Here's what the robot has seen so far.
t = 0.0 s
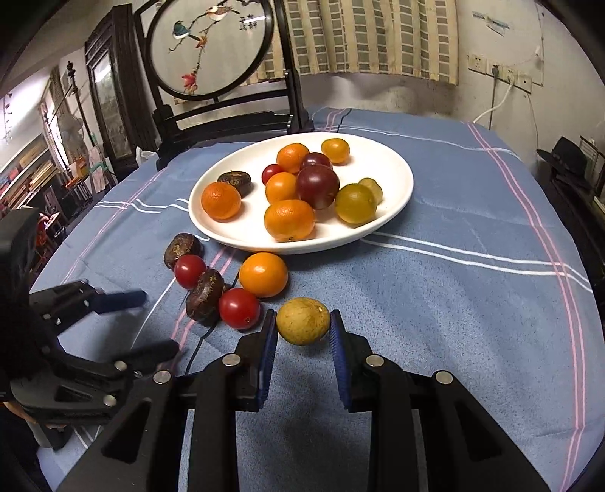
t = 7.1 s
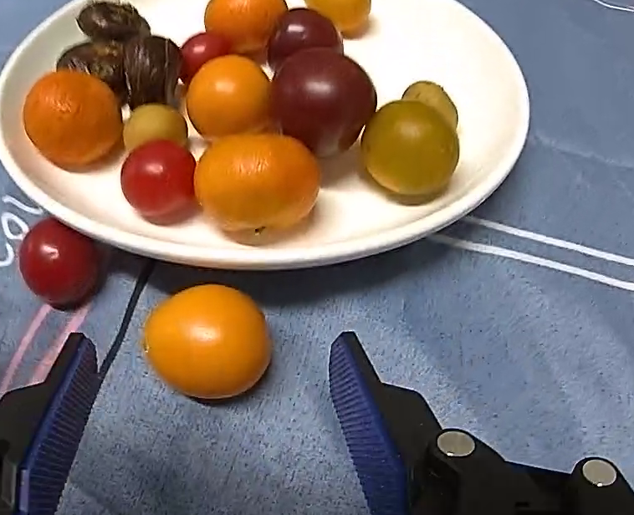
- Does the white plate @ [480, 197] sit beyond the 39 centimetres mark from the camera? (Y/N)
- N
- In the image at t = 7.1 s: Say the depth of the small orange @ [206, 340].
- 14.2 centimetres
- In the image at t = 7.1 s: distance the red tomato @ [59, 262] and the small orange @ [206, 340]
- 6.4 centimetres
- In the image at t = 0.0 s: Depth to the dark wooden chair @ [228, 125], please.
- 41.8 centimetres
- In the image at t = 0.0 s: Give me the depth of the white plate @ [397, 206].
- 18.2 centimetres
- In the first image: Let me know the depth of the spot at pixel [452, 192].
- 24.5 centimetres
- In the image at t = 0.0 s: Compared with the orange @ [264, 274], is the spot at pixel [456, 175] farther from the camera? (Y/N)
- Y
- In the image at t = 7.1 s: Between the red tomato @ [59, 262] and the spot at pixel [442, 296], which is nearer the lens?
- the red tomato @ [59, 262]
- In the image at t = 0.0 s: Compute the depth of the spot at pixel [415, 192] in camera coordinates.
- 25.2 centimetres
